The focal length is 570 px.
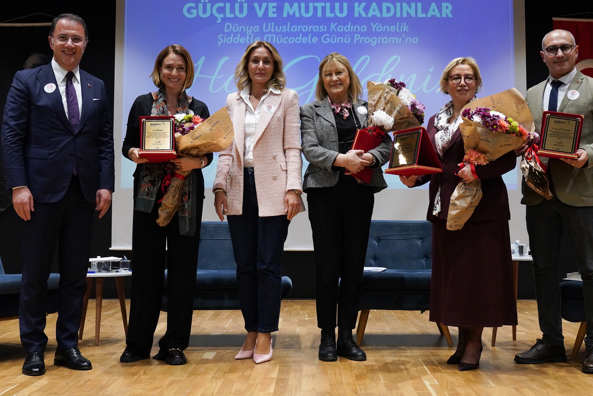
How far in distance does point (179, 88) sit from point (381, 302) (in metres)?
1.73

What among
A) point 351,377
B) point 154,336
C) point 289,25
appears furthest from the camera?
point 289,25

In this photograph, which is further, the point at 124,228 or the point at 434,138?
the point at 124,228

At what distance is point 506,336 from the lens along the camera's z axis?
3692mm

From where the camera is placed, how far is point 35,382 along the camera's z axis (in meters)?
2.55

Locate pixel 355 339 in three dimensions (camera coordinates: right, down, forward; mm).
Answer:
(366, 878, 3602)

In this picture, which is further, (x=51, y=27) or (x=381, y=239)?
(x=381, y=239)

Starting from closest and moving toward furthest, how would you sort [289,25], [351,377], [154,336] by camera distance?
[351,377] → [154,336] → [289,25]

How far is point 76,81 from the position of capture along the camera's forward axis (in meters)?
2.88

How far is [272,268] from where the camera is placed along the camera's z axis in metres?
2.90

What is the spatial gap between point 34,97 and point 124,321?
4.92 ft

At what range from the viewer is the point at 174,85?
114 inches

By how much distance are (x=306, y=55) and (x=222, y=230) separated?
2.26m

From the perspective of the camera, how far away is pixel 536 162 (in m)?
2.63

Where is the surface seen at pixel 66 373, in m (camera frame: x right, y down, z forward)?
(-1.05, 0.80, 2.70)

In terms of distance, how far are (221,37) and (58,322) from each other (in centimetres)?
357

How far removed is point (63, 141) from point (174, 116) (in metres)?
0.54

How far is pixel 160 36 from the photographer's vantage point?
5670 millimetres

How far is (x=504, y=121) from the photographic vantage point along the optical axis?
2.49 metres

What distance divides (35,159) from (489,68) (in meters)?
4.31

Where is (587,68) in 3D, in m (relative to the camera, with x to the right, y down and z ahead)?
(2.94, -1.30, 5.66)

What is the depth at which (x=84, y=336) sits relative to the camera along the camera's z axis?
385 centimetres

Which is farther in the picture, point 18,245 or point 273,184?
point 18,245
